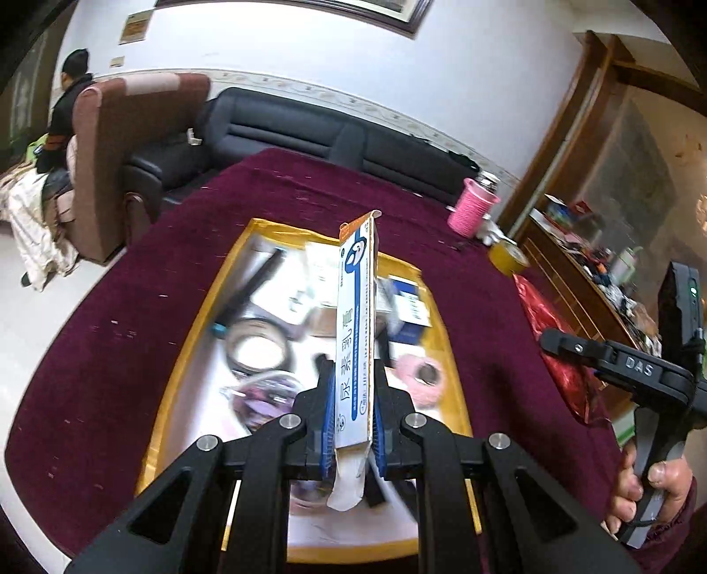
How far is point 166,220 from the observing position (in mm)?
292

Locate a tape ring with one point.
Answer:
[259, 349]

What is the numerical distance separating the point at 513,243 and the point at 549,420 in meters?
0.53

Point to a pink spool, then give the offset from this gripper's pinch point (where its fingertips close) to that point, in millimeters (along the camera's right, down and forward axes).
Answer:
[422,380], offset (64, 41, 104)

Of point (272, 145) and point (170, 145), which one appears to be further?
point (272, 145)

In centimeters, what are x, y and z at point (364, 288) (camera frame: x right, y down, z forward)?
(0.5, -0.4, 10.7)

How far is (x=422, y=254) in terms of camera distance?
19.22 inches

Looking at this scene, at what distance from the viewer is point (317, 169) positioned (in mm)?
642

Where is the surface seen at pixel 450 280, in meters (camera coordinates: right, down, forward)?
(0.175, -0.031, 0.462)

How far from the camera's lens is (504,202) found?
181.0 cm

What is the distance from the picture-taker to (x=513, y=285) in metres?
0.58

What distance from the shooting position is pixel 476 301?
0.45 metres

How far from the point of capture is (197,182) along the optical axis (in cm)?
108.9

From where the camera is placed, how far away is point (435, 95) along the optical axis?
52.89 inches

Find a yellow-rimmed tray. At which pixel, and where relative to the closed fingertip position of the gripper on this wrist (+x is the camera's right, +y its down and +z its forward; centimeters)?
(199, 327), offset (-11.4, -1.2, 4.9)

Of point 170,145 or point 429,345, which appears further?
point 170,145

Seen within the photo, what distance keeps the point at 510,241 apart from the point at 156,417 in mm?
819

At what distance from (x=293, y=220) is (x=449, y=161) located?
1.49 m

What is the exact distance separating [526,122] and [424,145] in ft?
2.88
